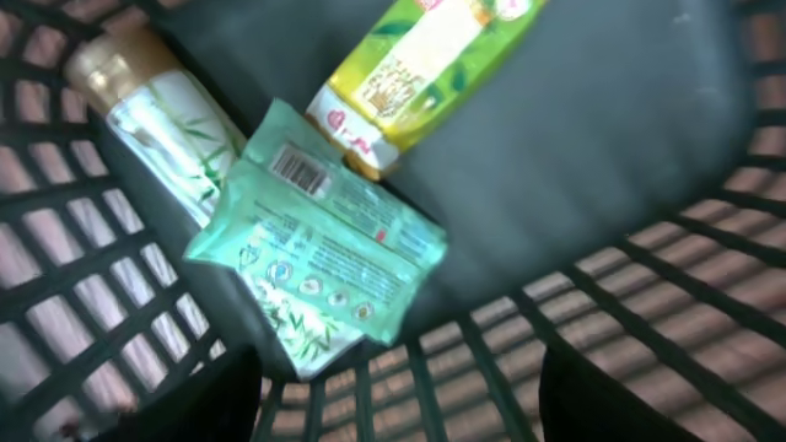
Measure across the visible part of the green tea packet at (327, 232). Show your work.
Actual size ≈ 12.2 cm
Opposite edges: (228, 175), (419, 286)
Size in pixels = √((419 - 228)² + (286 - 175)²) = 221 px
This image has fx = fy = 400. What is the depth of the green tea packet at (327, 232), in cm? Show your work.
Distance = focal length × actual size / size in pixels = 400 × 12.2 / 221 = 22.1 cm
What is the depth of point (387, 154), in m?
0.213
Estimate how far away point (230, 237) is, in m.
0.190
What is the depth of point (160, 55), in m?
0.196
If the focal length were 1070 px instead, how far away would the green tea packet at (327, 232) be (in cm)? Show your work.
Distance = focal length × actual size / size in pixels = 1070 × 12.2 / 221 = 59.1 cm
